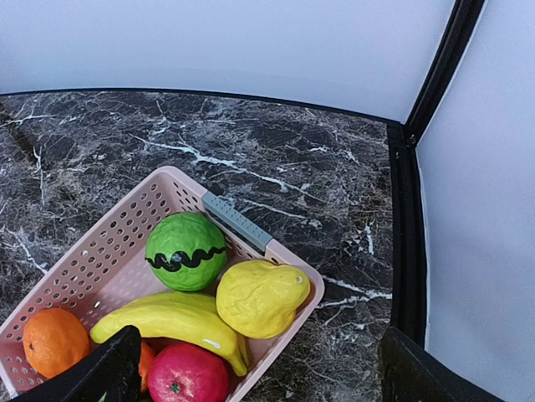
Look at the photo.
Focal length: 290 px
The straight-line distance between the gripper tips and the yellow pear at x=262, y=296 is 5.0 in.
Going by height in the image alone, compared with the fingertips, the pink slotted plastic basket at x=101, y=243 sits higher.
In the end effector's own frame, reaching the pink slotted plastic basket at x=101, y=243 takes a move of 6.6 in to the left, 2.7 in down and 6.3 in forward.
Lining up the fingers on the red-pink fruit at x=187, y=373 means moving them 2.3 in to the left and 4.9 in down.
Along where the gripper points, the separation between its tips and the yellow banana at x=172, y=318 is 3.8 in.
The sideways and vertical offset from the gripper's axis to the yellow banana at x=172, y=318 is 3.0 in to the left and 4.0 in down.
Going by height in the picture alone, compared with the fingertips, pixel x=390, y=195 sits higher.
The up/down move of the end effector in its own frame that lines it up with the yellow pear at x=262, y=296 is 3.0 in down.
